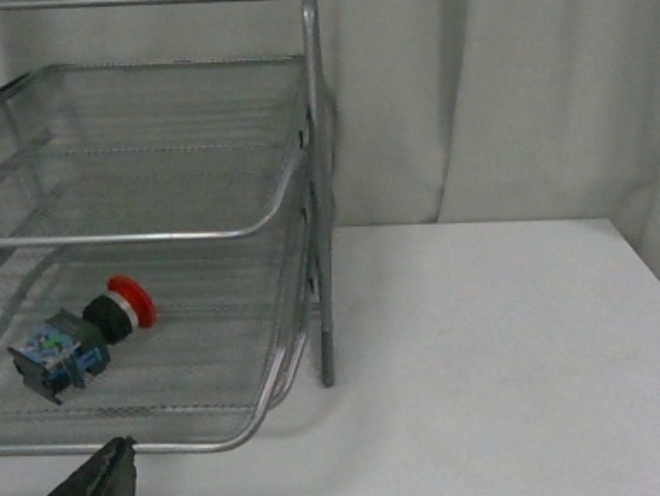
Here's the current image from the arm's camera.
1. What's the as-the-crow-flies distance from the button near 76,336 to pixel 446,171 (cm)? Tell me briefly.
My estimate is 46.7 centimetres.
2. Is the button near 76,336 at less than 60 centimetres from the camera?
yes
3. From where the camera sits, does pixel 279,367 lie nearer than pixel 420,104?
yes
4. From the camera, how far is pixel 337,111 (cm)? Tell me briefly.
I'd estimate 70.7 centimetres.
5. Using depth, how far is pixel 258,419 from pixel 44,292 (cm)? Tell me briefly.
~38.0 centimetres
